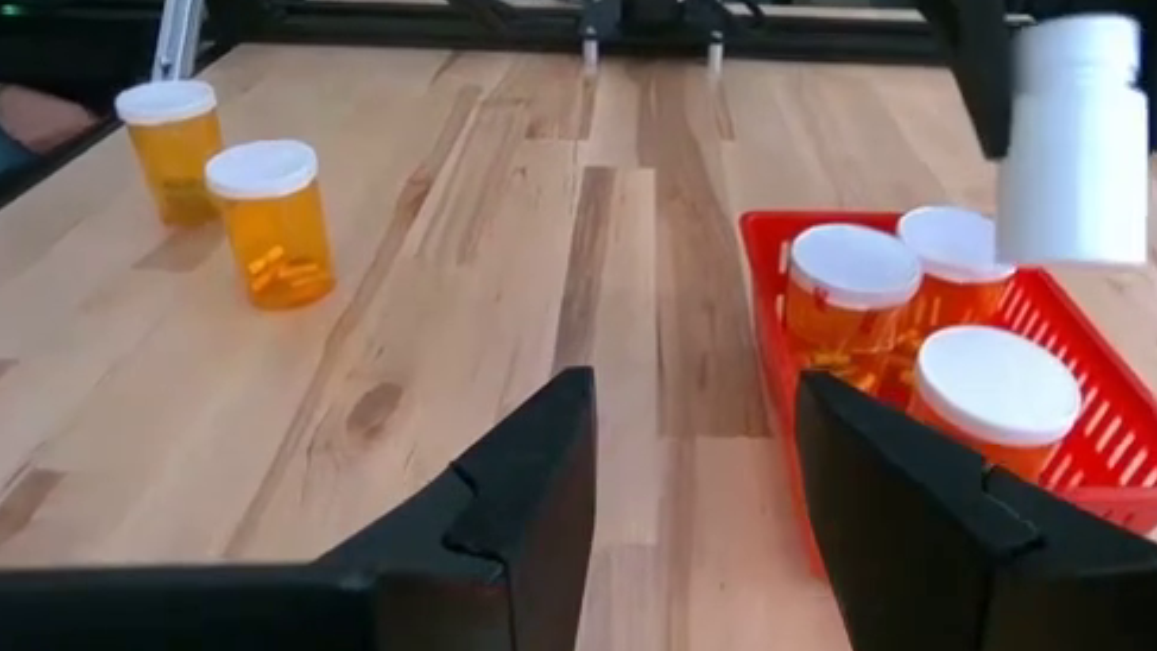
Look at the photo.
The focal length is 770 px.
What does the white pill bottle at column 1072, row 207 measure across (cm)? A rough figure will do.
4
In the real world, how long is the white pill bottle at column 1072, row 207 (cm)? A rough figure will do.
7
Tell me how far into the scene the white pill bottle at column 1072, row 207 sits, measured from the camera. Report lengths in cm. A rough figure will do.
21
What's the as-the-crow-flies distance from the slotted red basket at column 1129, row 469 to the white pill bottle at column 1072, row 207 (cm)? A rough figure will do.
9
